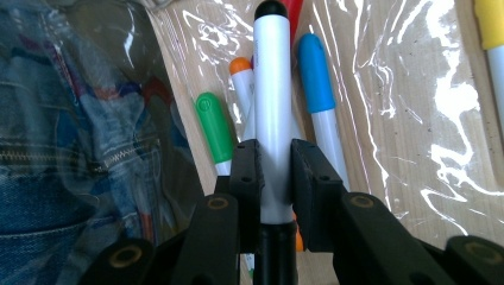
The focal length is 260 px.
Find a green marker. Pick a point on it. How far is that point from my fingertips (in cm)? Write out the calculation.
Where the fingertips would meet: pixel (272, 157), depth ≈ 11.2 cm
Green marker: pixel (212, 119), depth ≈ 17.0 cm
Ahead = object depth - fingertip depth = 17.0 - 11.2 = 5.8 cm
Right of the fingertips ≈ -3.5 cm
Down from the fingertips ≈ -2.2 cm
Distance = √(ahead² + right² + down²) = √(5.8² + (-3.5)² + (-2.2)²) = 7.1 cm
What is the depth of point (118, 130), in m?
0.210
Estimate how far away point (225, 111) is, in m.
0.181
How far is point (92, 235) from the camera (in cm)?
20.4
